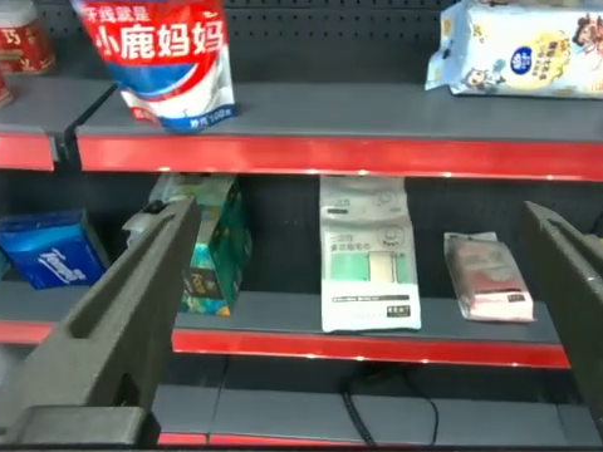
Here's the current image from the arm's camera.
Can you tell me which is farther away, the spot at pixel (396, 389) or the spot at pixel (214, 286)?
The spot at pixel (396, 389)
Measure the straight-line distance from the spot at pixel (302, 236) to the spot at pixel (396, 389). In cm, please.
47.5 cm
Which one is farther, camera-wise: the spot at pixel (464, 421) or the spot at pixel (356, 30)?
The spot at pixel (464, 421)
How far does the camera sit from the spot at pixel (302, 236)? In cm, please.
91.6 cm
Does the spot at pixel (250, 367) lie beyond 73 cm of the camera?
Yes
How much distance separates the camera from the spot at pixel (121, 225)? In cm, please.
94.4 cm
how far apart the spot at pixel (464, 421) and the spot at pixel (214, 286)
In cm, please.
70.3 cm
